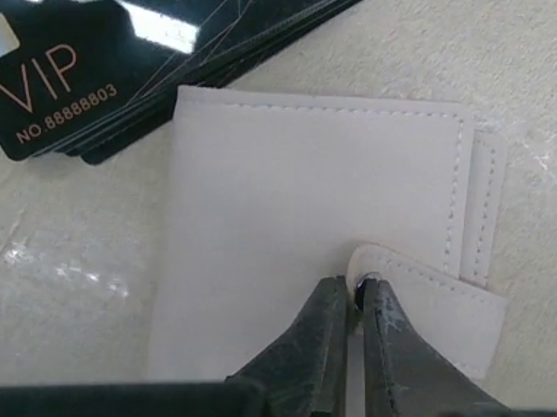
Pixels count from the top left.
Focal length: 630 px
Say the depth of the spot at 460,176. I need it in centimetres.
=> 14.1
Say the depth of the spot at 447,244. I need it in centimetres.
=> 14.6
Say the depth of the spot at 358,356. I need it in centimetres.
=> 9.5
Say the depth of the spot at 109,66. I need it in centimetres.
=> 13.0
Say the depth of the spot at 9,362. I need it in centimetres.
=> 15.4
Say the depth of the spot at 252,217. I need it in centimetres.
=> 14.8
